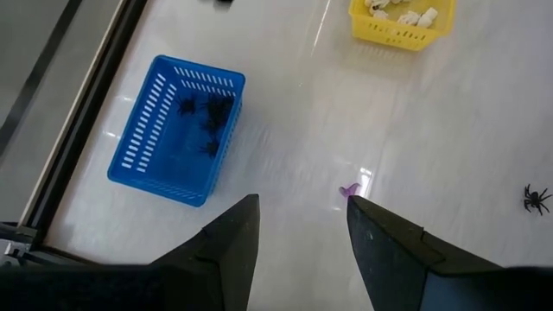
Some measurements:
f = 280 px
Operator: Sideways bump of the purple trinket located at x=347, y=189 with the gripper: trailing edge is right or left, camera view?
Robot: Left
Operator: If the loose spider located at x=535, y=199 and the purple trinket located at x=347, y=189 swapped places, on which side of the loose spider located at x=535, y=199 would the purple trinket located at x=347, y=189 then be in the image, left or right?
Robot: Right
